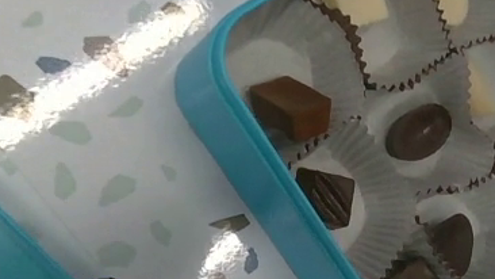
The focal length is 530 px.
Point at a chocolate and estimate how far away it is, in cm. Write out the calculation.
Location: (418, 130)
Opposite edges: (406, 112), (430, 153)
Span in the image = √((430 - 406)² + (153 - 112)²) = 48 px
Physical span ≈ 2.5 cm
Depth = focal length · physical span / span in the image = 530 · 2.5 / 48 = 27.6 cm
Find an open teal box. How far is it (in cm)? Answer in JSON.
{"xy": [267, 213], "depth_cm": 22.7}
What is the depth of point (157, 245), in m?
0.23
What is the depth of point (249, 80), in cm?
24.0
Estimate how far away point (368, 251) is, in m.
0.25
